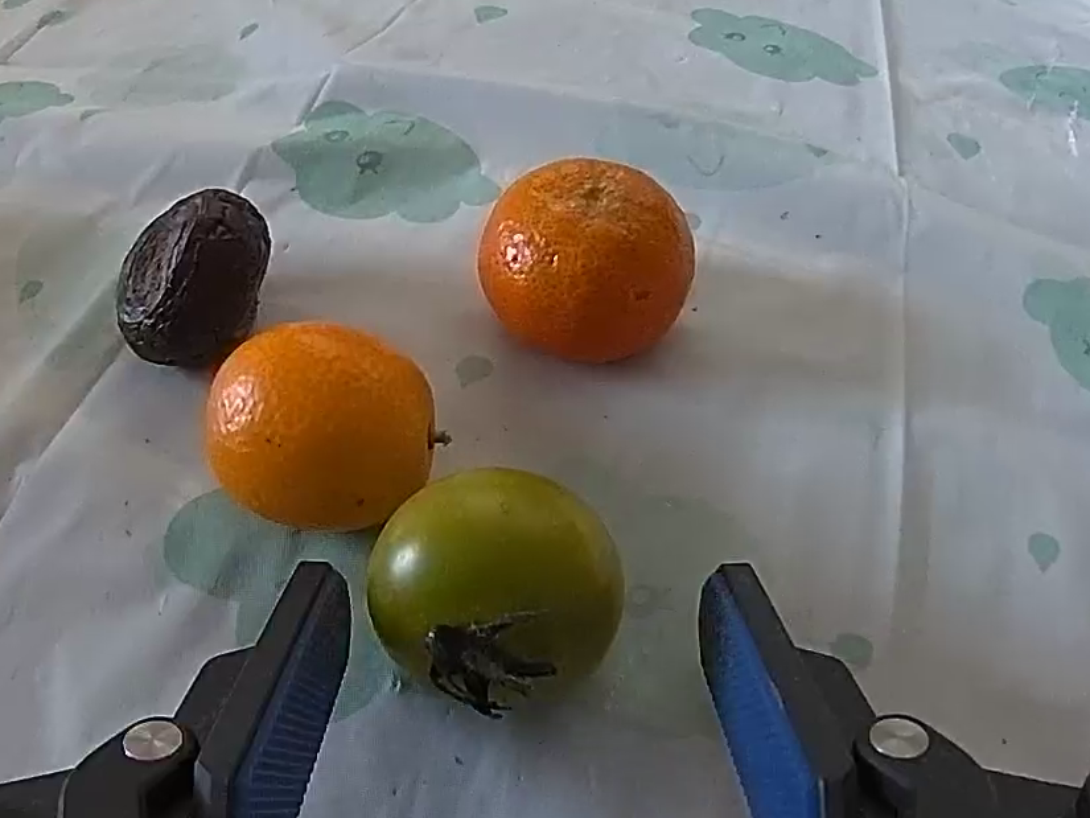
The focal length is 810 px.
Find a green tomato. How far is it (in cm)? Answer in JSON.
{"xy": [496, 575], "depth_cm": 10.3}
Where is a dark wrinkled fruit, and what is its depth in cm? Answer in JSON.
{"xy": [194, 271], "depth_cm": 14.6}
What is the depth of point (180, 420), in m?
0.155
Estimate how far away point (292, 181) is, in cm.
20.2
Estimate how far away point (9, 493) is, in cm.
14.3
